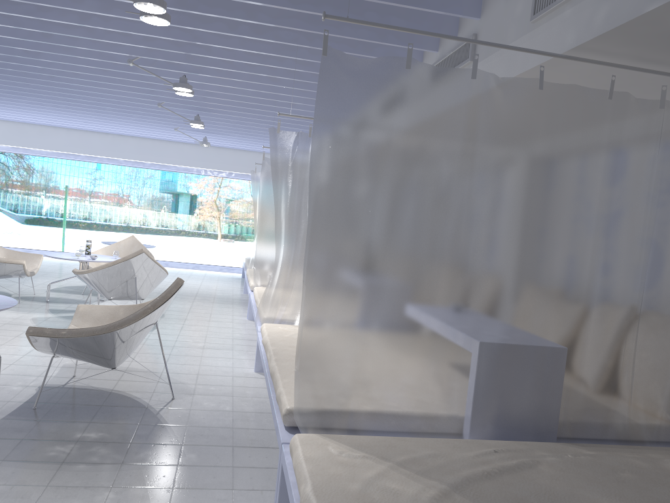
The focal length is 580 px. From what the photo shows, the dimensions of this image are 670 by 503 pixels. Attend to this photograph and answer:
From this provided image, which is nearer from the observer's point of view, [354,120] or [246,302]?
[354,120]

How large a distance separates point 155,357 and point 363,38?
112 inches

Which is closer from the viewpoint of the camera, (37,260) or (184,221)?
(37,260)

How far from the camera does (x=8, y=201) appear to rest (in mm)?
12388

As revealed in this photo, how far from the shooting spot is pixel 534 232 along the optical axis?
242cm

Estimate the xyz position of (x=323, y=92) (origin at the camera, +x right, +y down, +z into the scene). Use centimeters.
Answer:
(-4, -61, 223)

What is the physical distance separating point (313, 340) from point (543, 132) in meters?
1.28

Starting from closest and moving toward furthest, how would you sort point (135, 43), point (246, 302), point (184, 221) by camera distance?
point (135, 43)
point (246, 302)
point (184, 221)

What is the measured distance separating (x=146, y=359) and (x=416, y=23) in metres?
3.11

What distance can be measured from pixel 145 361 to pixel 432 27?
313 centimetres

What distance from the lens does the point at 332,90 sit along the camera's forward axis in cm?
223

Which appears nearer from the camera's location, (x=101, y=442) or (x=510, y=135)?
(x=510, y=135)

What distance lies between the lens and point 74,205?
12.6m

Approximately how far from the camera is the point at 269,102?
6.62 meters

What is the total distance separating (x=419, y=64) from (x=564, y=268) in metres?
1.05

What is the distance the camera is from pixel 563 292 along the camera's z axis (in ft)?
8.16

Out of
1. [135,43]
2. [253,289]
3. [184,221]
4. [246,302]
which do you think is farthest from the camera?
[184,221]

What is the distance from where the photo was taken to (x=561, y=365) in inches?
98.9

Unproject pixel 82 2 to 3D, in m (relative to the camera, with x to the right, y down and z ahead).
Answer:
(-1.72, -1.69, 3.96)

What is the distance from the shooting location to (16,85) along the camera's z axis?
7109mm

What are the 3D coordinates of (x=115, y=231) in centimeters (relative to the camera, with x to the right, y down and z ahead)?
(-484, -44, 1280)

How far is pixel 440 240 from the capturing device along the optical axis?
7.75ft

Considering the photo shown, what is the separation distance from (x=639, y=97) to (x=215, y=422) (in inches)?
113
